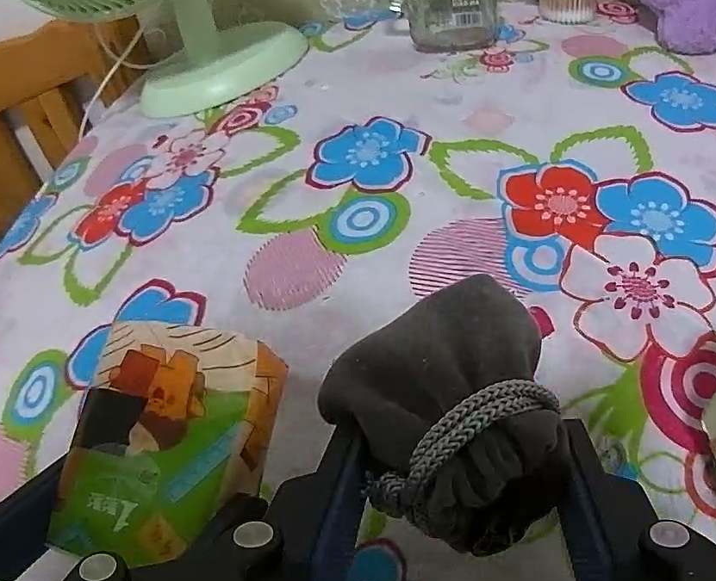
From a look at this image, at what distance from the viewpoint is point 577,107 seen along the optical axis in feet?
1.021

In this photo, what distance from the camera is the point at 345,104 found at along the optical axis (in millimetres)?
372

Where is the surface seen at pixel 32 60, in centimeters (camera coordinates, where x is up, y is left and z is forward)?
(29.6, 44.7, 55.9)

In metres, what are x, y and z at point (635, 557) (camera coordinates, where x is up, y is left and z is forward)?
(-0.041, -0.040, 0.064)

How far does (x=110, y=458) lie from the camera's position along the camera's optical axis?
12.4cm

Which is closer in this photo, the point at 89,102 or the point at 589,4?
the point at 589,4

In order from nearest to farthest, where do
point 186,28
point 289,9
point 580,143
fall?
point 580,143
point 186,28
point 289,9

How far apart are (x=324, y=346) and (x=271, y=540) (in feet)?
0.485

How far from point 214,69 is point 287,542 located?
448mm

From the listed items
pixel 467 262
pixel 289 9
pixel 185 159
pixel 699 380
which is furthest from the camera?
pixel 289 9

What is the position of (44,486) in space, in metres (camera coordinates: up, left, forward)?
(-0.051, 0.088, 0.119)

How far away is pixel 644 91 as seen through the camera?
31.3 cm

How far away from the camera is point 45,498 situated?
0.118 m

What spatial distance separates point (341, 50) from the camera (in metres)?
0.456

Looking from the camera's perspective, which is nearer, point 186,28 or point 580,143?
point 580,143

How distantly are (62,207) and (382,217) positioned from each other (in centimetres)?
28.0

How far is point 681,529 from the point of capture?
6.6cm

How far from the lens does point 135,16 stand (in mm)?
550

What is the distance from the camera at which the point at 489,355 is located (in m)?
0.107

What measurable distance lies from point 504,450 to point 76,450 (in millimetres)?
111

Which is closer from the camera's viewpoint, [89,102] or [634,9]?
[634,9]

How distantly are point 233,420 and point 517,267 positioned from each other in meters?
0.149

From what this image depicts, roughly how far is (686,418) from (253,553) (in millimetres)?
158
